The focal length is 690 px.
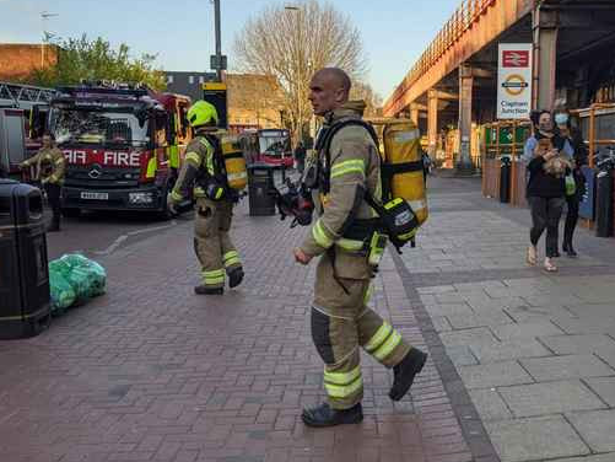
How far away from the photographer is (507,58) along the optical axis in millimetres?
15972

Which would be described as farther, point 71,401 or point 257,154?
point 257,154

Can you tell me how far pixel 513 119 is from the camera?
643 inches

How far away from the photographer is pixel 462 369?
4552 mm

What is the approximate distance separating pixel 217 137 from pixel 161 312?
178cm

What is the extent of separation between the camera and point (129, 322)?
6.17 meters

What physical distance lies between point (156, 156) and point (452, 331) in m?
10.3

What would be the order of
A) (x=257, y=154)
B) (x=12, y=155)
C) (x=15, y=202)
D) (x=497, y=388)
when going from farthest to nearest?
(x=257, y=154), (x=12, y=155), (x=15, y=202), (x=497, y=388)

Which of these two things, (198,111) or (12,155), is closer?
(198,111)

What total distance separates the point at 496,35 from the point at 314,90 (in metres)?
18.6

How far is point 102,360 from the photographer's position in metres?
5.12

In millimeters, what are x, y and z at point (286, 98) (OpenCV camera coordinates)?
(-1323, -8522, 44245)

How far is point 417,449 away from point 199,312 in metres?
3.35

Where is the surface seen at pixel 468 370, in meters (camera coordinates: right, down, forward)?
(1.06, 0.91, 4.51)

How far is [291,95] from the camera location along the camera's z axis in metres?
44.1

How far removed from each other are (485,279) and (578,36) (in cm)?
1628

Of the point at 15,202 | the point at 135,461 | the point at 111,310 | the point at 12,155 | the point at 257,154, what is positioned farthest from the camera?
the point at 257,154

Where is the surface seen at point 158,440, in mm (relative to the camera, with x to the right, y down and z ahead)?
(-773, 1094, 3726)

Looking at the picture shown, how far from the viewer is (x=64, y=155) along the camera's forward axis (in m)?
14.1

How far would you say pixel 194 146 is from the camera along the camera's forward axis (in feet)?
22.0

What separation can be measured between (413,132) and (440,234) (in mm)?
7799

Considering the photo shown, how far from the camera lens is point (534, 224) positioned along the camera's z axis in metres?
7.49

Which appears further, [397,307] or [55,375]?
[397,307]
